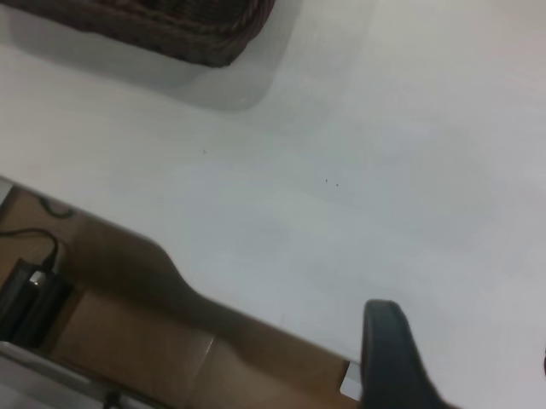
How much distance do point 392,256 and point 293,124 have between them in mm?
140

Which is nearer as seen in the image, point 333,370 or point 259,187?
point 259,187

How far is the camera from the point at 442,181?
43.7cm

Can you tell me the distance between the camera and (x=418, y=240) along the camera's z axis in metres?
0.42

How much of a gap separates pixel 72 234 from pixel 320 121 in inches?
43.16

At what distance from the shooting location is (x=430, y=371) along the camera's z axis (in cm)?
39.2

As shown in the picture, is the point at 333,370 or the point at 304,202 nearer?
the point at 304,202

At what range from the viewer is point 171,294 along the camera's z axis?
1338 mm

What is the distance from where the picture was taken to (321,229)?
16.69 inches

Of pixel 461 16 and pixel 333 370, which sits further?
pixel 333 370

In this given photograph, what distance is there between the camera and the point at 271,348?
130.0 centimetres

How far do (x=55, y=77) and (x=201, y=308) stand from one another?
3.090 ft

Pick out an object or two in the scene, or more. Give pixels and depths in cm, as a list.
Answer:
- basket (171,25): 36.6 cm

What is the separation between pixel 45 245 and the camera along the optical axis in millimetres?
1377

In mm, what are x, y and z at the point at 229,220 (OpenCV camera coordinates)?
(-32, 9, 426)

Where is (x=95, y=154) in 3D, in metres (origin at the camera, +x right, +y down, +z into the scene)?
(-0.147, -0.046, 0.442)

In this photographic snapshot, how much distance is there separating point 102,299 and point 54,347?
6.32 inches

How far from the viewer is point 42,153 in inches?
17.39
